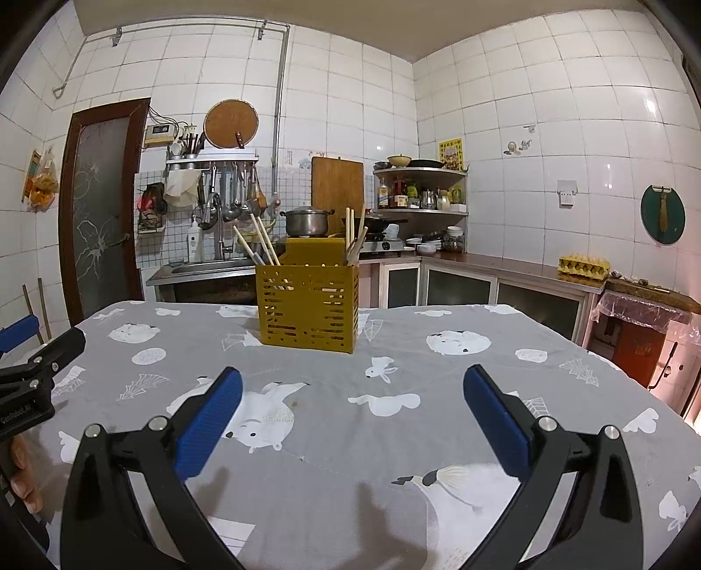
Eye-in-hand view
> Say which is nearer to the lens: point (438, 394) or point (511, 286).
point (438, 394)
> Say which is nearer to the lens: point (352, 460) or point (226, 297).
point (352, 460)
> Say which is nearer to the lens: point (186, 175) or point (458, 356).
point (458, 356)
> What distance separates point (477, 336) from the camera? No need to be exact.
around 44cm
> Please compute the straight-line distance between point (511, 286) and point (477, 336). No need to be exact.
around 95cm
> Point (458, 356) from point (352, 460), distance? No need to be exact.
around 24cm
